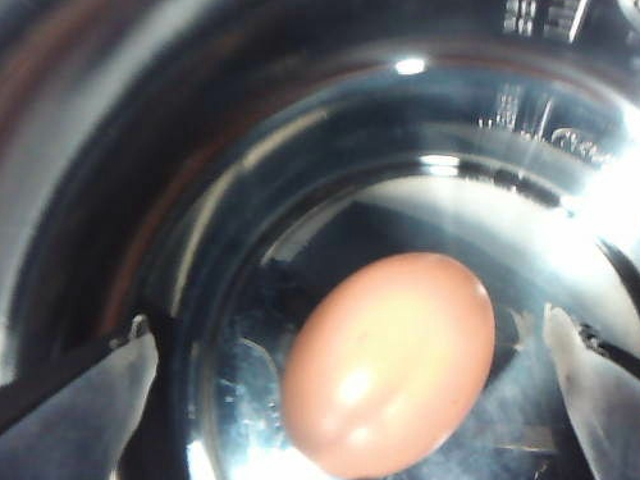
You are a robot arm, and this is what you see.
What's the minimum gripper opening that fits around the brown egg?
0.055 m
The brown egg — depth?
0.122 m
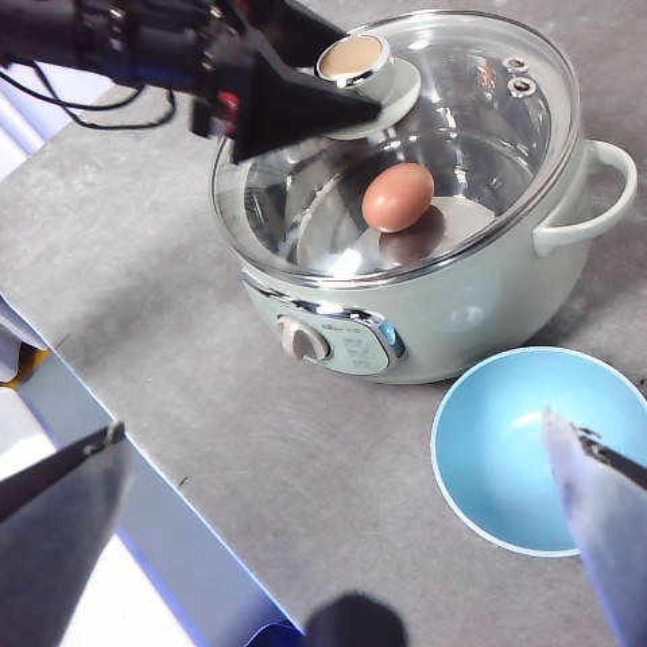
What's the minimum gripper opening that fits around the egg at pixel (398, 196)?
0.058 m
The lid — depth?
0.432 m
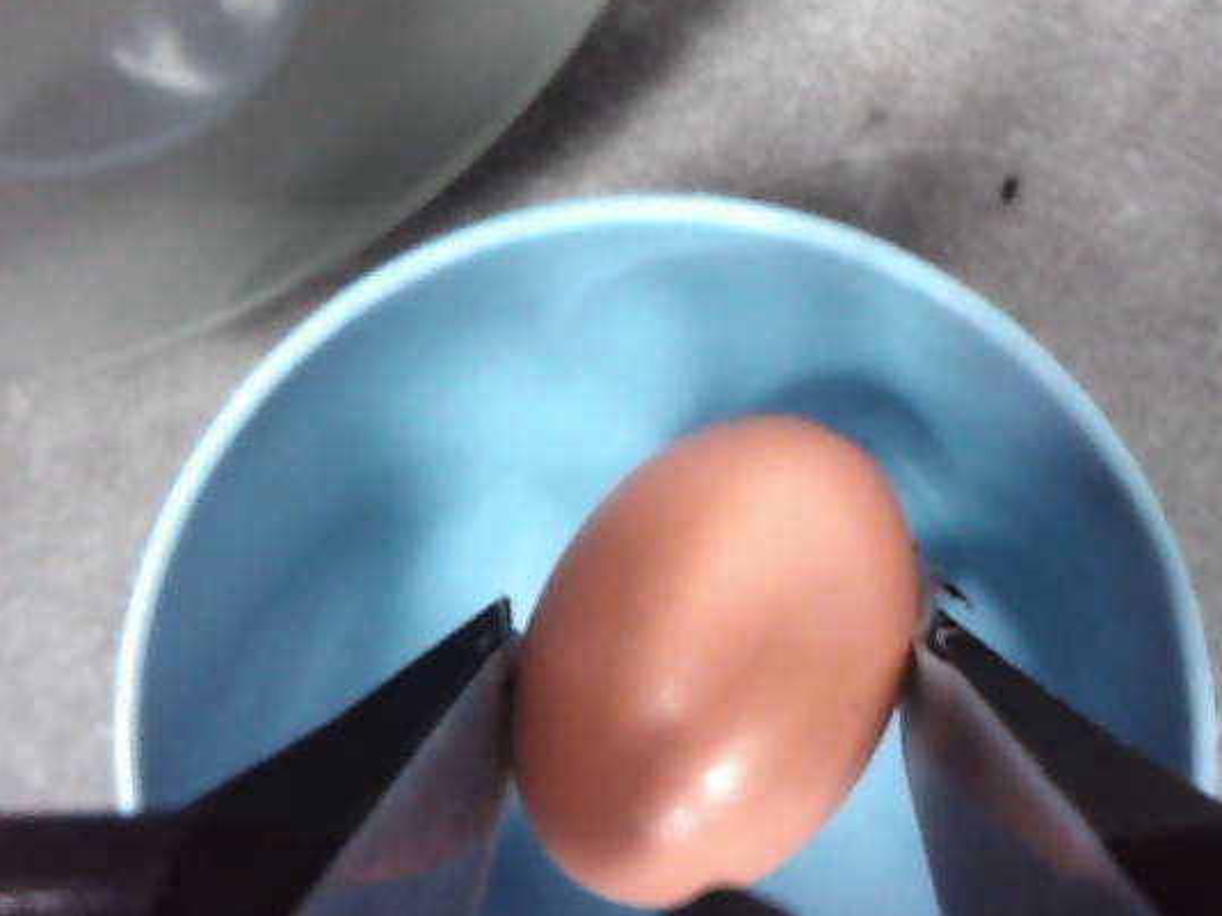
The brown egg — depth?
0.105 m
